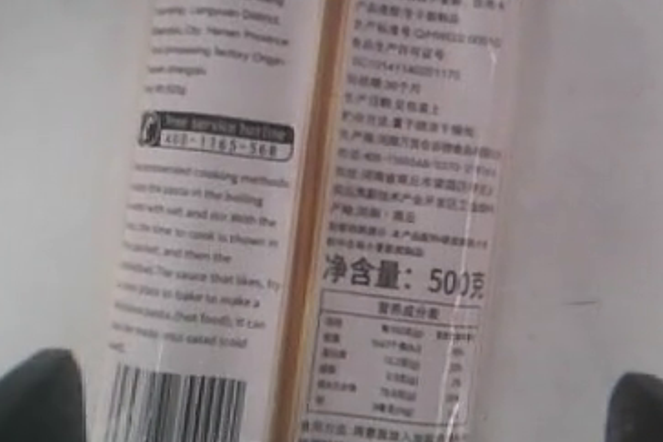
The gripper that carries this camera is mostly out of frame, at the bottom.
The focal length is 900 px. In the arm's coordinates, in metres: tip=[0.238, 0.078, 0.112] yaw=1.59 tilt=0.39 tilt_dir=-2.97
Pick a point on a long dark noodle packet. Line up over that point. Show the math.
Long dark noodle packet: at (320, 156)
Going straight down, the gripper lands at: (363, 348)
Offset right in the image ≈ -0.011 m
Offset up in the image ≈ 0.041 m
Image right, in the arm's axes = (cos(yaw), sin(yaw)) = (cos(1.59), sin(1.59)) = (-0.019, 1.000)
Image up, in the arm's axes = (-sin(yaw), cos(yaw)) = (-1.000, -0.019)
Move = offset right × image right + offset up × image up = -0.011 × (-0.019, 1.000) + 0.041 × (-1.000, -0.019) = (-0.041, -0.012) m
Goal = tip + move = (0.238, 0.078) + (-0.041, -0.012) = (0.197, 0.066) m
Distance to move = √((-0.041)² + (-0.012)²) = 0.043 m
Lined up before moving (within 0.02 m)? 0.043 ≥ 0.02, so no
